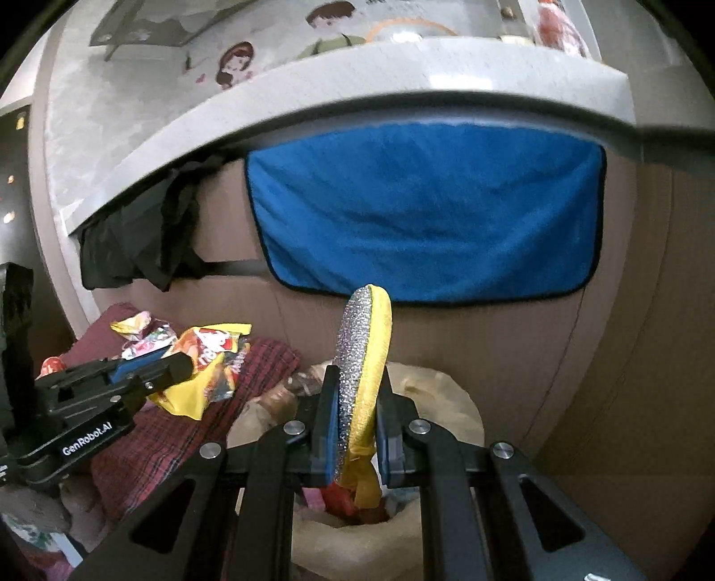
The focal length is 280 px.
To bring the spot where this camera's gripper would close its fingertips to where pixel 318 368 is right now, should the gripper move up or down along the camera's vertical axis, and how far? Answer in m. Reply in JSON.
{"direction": "down", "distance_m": 0.043}

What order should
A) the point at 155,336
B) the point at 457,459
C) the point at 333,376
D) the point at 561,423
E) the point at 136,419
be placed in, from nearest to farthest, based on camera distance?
the point at 457,459
the point at 333,376
the point at 136,419
the point at 561,423
the point at 155,336

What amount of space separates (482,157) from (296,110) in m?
0.169

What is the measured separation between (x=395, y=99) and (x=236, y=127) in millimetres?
162

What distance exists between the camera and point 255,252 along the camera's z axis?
12.74 inches

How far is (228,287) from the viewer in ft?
1.221

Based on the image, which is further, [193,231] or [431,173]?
[193,231]

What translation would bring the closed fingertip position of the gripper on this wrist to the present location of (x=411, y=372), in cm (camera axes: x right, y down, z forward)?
(5.9, 3.8, 15.5)

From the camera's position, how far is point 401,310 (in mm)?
295

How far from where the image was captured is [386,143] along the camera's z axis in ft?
0.681

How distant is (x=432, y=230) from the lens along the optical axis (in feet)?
0.769

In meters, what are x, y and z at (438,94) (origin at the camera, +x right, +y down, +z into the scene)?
(0.067, -0.169, 0.169)

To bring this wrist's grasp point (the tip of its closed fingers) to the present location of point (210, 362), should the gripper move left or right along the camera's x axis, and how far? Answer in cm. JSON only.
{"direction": "left", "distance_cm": 10.4}

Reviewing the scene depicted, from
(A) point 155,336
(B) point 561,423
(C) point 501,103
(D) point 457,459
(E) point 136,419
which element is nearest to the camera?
(D) point 457,459

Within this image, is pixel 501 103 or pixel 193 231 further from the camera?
pixel 193 231

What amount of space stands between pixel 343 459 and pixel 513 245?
0.217m

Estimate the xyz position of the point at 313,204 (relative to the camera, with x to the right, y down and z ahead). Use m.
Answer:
(-0.042, -0.097, 0.256)

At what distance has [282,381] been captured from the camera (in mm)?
311

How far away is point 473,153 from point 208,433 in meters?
0.382

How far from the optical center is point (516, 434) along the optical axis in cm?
34.1

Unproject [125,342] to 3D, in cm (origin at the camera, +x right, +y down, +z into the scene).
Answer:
(-48.7, 8.4, 42.5)

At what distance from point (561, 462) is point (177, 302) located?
0.702 metres

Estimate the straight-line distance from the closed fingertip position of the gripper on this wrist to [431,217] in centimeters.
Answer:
16.1

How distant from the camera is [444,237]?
23.3 centimetres

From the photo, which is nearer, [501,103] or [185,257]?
[501,103]

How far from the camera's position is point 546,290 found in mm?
222

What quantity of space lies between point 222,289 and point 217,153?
20.1 cm
